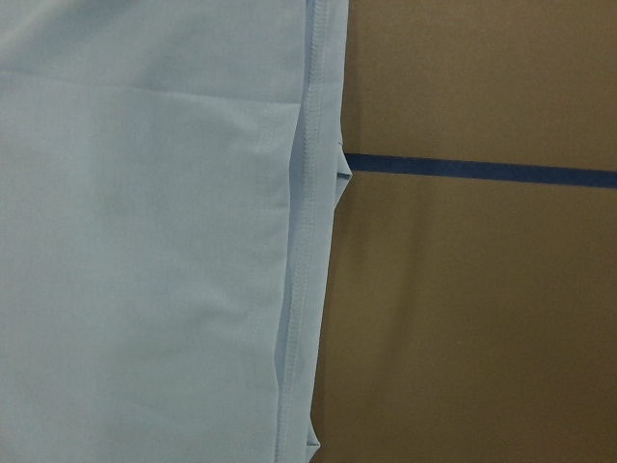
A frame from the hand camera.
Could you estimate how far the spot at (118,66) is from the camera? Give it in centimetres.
25.7 cm from the camera.
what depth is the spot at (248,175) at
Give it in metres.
Maybe 0.254 m.
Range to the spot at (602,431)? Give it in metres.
Roughly 0.259 m.
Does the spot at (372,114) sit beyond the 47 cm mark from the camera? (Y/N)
N.
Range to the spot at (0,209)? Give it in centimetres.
It's 26.1 cm away.
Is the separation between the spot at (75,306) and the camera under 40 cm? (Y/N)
Y.
